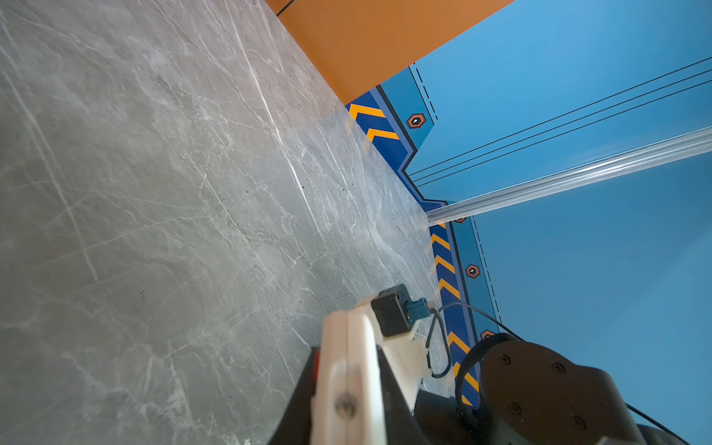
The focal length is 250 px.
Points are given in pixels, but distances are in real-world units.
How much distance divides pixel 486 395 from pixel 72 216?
0.868 ft

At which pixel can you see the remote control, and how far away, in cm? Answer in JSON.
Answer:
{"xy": [354, 379], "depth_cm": 5.7}

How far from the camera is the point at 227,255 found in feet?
0.733

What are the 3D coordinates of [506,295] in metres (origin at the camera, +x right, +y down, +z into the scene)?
(0.499, 0.226, 0.778)

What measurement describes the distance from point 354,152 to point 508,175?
1.873 feet

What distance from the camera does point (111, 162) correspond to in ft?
0.556

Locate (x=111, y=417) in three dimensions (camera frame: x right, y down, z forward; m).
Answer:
(-0.133, 0.105, 0.141)

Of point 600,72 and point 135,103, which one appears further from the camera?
point 600,72

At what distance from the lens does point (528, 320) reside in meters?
0.726

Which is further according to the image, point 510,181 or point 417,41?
point 510,181

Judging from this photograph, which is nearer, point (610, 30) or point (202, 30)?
point (202, 30)

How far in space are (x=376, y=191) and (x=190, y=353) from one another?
0.456m

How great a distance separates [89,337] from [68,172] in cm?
9.2

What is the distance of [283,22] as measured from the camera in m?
0.425

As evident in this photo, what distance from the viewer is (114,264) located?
15.8 cm

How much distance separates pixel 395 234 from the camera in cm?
60.6

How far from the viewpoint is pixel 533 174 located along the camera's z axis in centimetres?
78.7

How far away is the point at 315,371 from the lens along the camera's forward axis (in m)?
0.078
